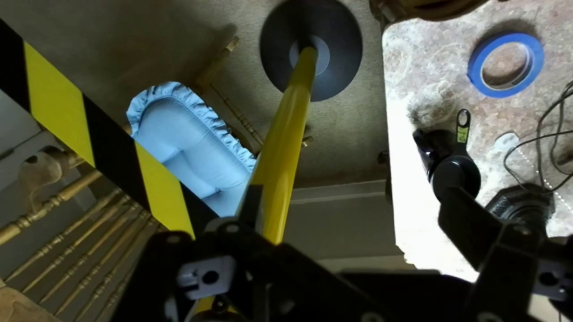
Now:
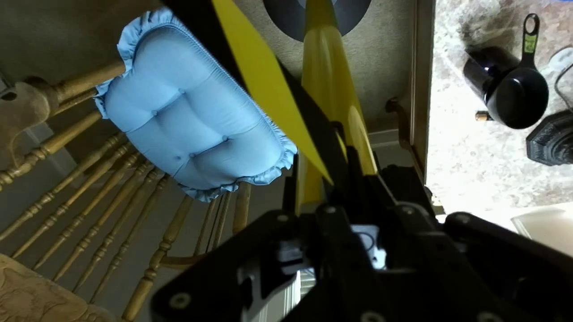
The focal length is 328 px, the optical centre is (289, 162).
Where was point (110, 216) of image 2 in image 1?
[112, 256]
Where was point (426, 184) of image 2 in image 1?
[396, 243]
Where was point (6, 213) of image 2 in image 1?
[22, 252]
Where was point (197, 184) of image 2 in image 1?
hidden
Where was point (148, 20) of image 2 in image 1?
[153, 93]
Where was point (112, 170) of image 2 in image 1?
[118, 213]
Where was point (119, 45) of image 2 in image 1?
[128, 112]
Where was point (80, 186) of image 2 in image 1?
[88, 228]
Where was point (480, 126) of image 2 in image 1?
hidden
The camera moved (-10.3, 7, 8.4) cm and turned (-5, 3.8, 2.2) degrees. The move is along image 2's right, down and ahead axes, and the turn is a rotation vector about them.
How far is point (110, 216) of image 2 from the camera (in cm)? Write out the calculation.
In image 1: (112, 256)
Lens distortion: small
With the camera's turn undone = (112, 256) rotated by (5, -3.8, -2.2) degrees = (91, 236)
Parallax in y = 236 - 216 = 20 px
Pixels from centre = 236 - 162 = 74 px
Depth = (focal length * move down - pixels from centre * move ahead) / parallax = (328 * 7 - 74 * 8.4) / 20 = (2296 - 621.6) / 20 = 1674.4 / 20 = 83.7 cm
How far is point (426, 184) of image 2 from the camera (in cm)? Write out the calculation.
In image 1: (396, 243)
Lens distortion: small
With the camera's turn undone = (396, 243) rotated by (5, -3.8, -2.2) degrees = (373, 208)
Parallax in x = 373 - 426 = -53 px
Pixels from centre = 373 - 289 = 84 px
Depth = (focal length * move right - pixels from centre * move ahead) / parallax = (328 * (-10.3) - 84 * 8.4) / (-53) = (-3378.4 - 705.6) / (-53) = -4084 / (-53) = 77.1 cm
